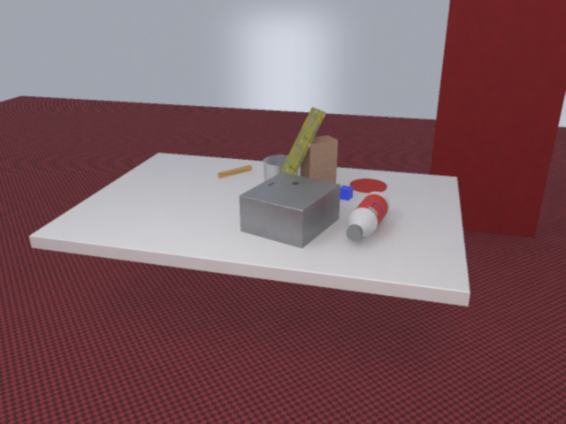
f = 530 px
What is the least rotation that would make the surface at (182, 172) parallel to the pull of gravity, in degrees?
90

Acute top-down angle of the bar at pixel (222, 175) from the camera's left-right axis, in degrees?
37

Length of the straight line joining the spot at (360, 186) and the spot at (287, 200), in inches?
13

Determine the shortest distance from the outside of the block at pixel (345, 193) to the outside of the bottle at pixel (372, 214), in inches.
3

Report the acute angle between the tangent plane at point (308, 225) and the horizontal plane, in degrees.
90

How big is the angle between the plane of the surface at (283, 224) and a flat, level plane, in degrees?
90

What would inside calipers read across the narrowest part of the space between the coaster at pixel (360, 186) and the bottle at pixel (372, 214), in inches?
5

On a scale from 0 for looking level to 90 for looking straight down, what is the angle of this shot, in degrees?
24

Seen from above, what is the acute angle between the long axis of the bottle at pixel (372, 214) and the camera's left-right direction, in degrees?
65

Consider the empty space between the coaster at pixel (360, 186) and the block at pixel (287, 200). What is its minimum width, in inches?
7

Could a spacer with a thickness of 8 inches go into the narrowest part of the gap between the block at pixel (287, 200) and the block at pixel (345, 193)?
No

